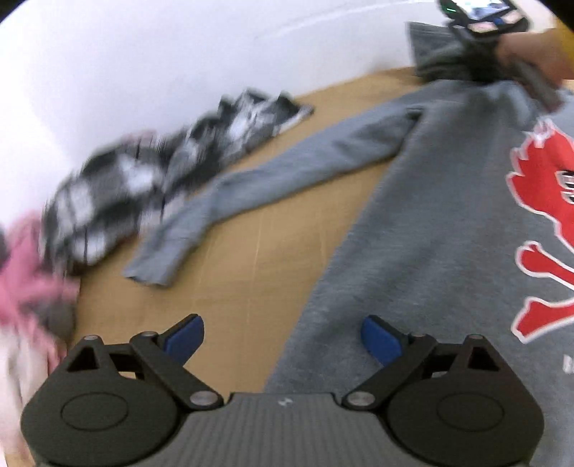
depth of the spot at (81, 87): 45.1 cm
range offset the spot at (293, 54) behind the spot at (162, 380): 38.3 cm
camera range gap the spot at (206, 128) over the spot at (368, 59): 12.4 cm
more remote of the spot at (153, 343) and the spot at (263, 90): the spot at (263, 90)
line length the spot at (153, 343) to the spot at (263, 90): 56.2 cm
